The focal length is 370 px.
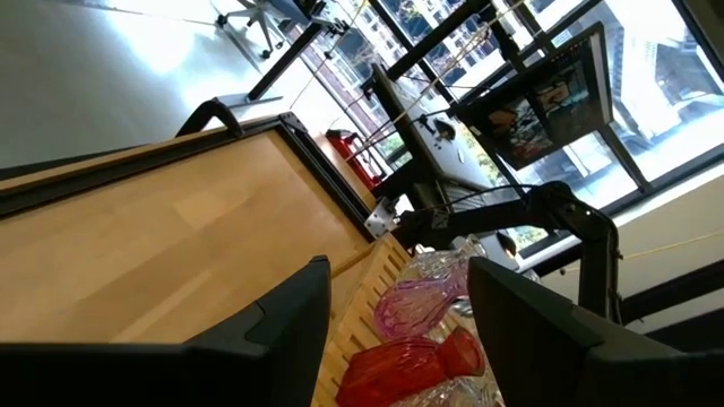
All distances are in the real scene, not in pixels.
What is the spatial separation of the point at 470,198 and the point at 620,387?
46.64 inches

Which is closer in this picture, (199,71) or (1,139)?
(1,139)

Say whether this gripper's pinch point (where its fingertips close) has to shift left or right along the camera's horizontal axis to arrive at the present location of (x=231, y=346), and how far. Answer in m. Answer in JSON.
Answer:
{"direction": "left", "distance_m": 0.031}

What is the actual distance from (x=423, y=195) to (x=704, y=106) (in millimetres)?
2957

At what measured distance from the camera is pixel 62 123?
4.319ft

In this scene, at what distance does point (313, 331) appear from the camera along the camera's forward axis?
0.273ft

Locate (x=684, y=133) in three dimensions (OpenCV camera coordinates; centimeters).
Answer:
(246.2, -56.3, 278.7)

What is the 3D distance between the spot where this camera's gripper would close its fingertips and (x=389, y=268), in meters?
0.355

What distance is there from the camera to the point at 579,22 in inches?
111.51

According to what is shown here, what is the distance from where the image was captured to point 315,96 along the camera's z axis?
307.1 cm

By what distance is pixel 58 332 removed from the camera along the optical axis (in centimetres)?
31.0

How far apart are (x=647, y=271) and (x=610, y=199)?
0.663 metres

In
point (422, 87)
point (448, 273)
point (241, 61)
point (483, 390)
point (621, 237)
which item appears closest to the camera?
point (483, 390)

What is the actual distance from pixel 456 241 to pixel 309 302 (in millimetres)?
712

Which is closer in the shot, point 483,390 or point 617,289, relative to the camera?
point 483,390

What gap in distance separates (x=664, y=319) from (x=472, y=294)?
3877 mm

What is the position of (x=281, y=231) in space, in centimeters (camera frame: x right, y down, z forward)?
(-13.9, 4.0, 60.4)

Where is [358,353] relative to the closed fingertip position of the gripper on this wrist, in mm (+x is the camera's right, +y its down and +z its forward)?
(-17, 111, 216)

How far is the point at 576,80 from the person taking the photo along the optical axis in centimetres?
94.1

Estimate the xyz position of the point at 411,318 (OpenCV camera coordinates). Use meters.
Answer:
(0.045, 0.109, 0.358)

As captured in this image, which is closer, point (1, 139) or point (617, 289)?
point (617, 289)

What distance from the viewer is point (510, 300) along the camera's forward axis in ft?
0.261

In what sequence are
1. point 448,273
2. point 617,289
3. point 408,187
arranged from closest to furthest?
point 448,273, point 617,289, point 408,187

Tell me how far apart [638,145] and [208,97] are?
3.196 m

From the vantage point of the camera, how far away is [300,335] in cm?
7.3

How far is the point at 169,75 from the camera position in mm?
1904

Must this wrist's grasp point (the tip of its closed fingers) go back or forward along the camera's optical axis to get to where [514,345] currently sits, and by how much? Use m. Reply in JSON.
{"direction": "back", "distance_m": 0.030}
